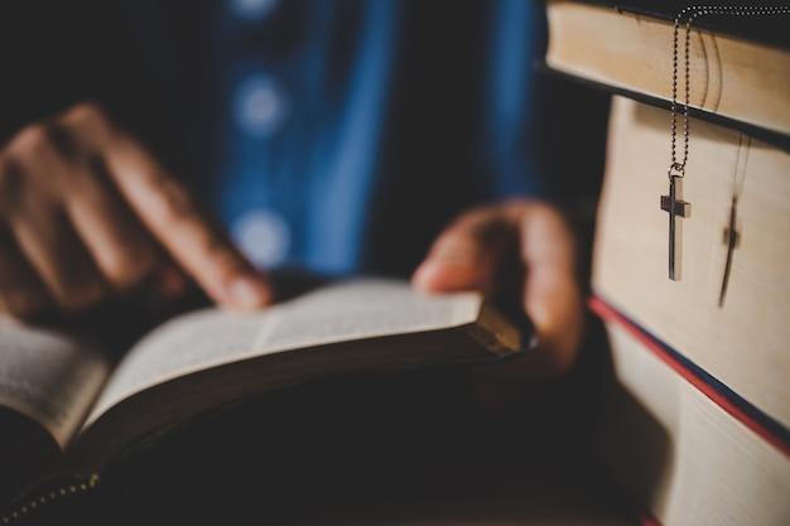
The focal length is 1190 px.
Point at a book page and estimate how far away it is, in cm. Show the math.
Location: (283, 332)
Endpoints: (116, 370), (476, 294)
Span in the image = √((476 − 116)² + (370 − 294)²) = 368 px
True span ≈ 13.0 cm
Depth = focal length × true span / span in the image = 1190 × 13.0 / 368 = 42.0 cm
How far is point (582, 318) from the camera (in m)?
0.442
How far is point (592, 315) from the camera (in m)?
0.446
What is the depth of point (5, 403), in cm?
39.0
